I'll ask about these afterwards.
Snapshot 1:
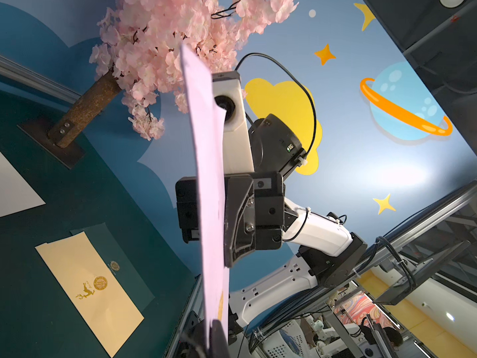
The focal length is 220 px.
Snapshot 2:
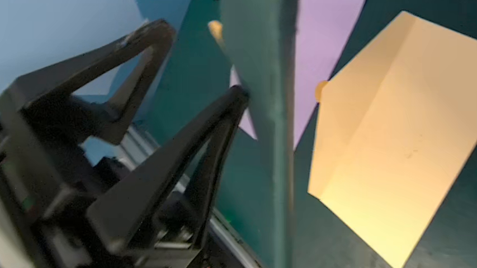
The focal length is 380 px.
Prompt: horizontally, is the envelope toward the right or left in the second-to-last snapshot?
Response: left

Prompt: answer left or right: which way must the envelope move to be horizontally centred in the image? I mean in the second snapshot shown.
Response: left

